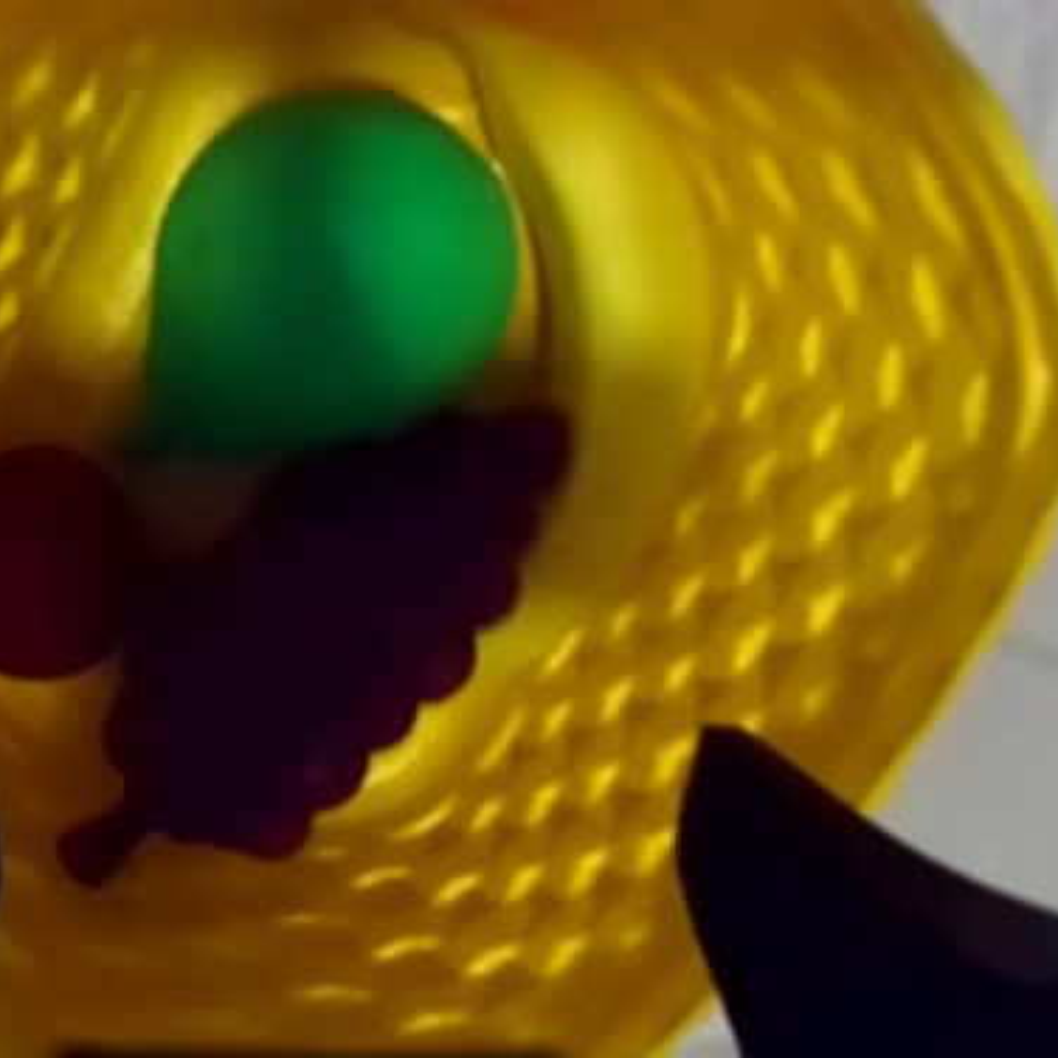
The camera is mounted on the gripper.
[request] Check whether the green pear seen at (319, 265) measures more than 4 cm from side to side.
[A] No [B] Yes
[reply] B
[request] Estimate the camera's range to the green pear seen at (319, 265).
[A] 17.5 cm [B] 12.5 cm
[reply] A
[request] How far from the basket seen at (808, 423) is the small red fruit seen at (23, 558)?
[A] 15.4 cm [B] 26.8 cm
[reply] A
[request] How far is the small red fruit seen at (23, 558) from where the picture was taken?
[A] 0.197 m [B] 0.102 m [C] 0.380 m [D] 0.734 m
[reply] A
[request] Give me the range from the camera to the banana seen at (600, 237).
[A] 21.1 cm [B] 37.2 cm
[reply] A
